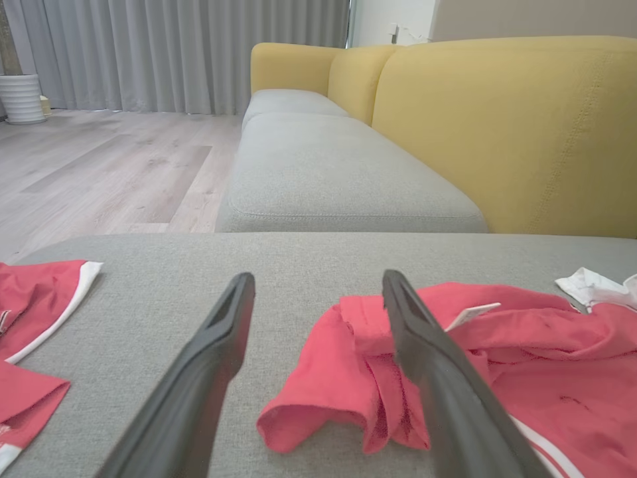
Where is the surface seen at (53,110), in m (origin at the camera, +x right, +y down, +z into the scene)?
(-2.613, -1.271, 3.135)

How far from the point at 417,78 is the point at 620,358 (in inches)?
43.56

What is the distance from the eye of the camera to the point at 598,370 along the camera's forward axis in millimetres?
240

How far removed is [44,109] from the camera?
274.7 cm

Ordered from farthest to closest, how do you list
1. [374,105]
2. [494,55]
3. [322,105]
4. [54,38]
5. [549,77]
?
[54,38]
[322,105]
[374,105]
[494,55]
[549,77]

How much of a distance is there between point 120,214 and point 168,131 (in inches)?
64.05

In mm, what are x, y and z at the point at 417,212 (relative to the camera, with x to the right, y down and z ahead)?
(196, -51, 645)

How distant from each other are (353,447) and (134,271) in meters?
0.283

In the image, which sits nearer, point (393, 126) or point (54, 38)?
point (393, 126)

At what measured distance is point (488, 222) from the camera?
74.5 cm

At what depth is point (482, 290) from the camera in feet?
0.831

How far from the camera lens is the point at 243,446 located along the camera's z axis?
0.626 ft

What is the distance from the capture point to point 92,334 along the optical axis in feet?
0.858

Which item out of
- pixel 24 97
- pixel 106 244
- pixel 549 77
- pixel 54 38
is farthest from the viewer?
pixel 54 38

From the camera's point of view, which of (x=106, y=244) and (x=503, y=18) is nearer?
(x=106, y=244)

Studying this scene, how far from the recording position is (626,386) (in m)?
0.238

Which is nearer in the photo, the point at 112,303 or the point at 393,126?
the point at 112,303

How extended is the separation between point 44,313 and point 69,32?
396.7 centimetres

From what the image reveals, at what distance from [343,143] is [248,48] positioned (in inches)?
115.72

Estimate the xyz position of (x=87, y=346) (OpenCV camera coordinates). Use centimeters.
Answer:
(-18.5, 8.6, 25.0)

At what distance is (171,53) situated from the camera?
3.190 m

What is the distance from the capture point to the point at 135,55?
3.148 m

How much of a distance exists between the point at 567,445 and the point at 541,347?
0.061 metres
